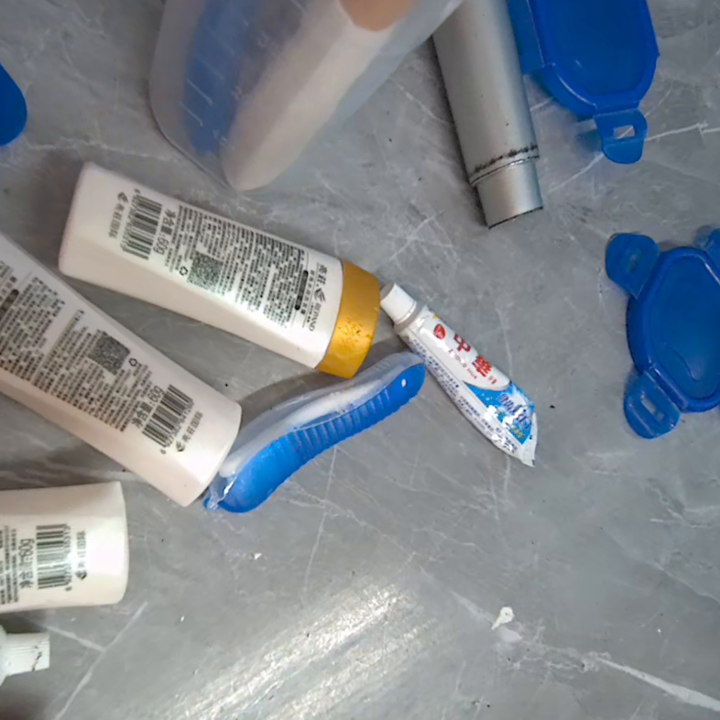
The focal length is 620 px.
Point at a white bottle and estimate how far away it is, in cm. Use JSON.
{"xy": [153, 247], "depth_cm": 20.7}
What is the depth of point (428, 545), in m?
0.28
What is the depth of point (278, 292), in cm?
22.6
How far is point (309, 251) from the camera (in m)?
0.23
